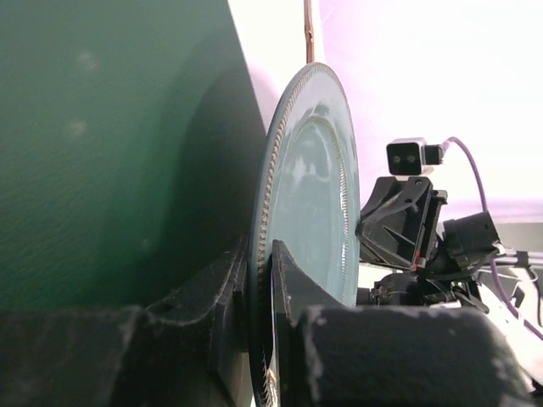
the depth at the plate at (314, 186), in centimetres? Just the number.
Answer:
22.2
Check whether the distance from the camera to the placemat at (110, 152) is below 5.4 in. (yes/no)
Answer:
Yes
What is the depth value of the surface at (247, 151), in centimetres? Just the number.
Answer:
20.2
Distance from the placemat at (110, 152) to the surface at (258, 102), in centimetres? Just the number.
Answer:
14.0
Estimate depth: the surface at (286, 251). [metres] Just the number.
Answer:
0.123
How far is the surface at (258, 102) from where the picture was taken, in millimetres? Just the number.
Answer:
222
